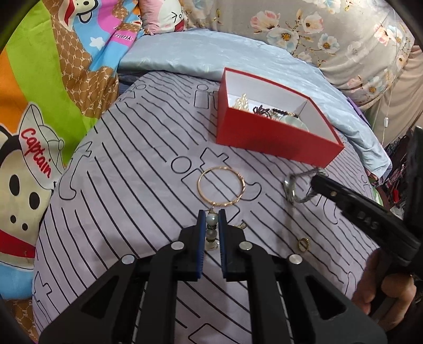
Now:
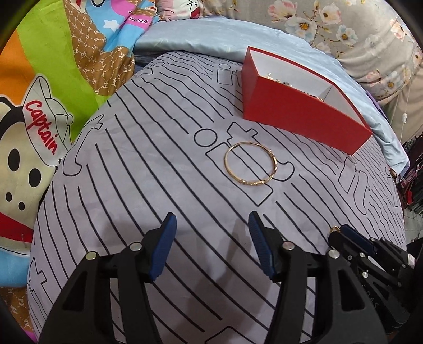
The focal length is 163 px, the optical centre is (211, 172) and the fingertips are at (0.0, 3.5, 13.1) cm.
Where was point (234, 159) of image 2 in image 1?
[206, 184]
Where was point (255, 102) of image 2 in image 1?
[225, 129]
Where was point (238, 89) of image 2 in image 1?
[213, 112]
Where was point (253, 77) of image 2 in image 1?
[224, 105]
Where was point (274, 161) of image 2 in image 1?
[242, 183]
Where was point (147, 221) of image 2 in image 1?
[135, 239]
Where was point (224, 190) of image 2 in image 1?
[196, 211]
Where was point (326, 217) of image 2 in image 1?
[292, 230]
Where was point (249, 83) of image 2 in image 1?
[222, 108]
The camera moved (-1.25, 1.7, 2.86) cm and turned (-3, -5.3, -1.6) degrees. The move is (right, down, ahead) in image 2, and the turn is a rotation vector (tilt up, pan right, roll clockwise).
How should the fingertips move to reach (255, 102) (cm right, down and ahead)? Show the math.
In image 1: (225, 129)
Lens distortion: too large to triangulate
Depth ≈ 18.0 cm
Right of the camera ≈ 5.3 cm
Down from the camera ≈ -8.5 cm
From the fingertips = (right, down, depth) - fingertips = (5.3, -8.5, 18.0) - (0.0, 3.5, 13.1) = (5.3, -12.0, 4.9) cm
Between the fingers? no
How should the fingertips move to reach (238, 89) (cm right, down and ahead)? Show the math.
In image 1: (213, 112)
Lens distortion: too large to triangulate
Depth ≈ 24.8 cm
Right of the camera ≈ 4.5 cm
Down from the camera ≈ -14.0 cm
From the fingertips = (right, down, depth) - fingertips = (4.5, -14.0, 24.8) - (0.0, 3.5, 13.1) = (4.5, -17.5, 11.7) cm
Between the fingers? no
